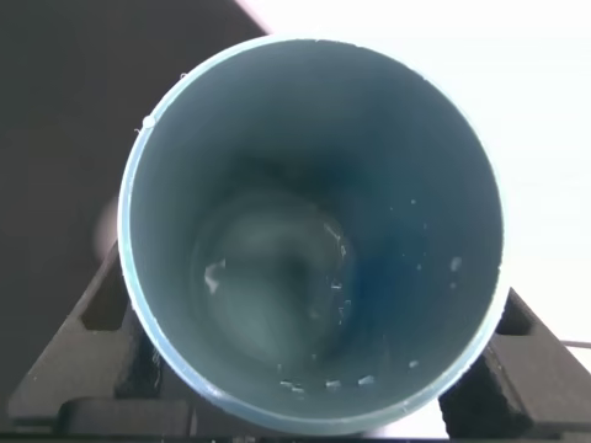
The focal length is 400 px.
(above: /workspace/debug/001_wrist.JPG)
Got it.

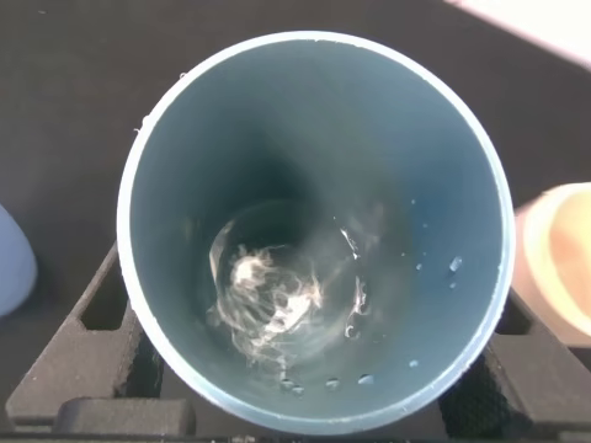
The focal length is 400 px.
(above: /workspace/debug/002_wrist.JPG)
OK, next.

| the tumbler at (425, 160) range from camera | 4 inches |
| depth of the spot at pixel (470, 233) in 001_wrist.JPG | 3 inches |
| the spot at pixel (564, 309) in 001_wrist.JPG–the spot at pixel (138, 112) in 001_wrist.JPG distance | 15 inches |
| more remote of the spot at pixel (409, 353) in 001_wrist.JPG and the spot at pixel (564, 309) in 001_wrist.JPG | The spot at pixel (564, 309) in 001_wrist.JPG |
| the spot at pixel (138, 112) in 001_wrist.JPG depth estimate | 13 inches |
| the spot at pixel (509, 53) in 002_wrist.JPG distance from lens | 15 inches |
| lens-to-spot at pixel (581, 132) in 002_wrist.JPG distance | 15 inches |
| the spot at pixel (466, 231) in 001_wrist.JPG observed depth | 3 inches |
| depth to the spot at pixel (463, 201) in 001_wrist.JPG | 3 inches |
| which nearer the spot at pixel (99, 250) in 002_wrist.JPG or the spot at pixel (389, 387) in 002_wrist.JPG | The spot at pixel (389, 387) in 002_wrist.JPG |
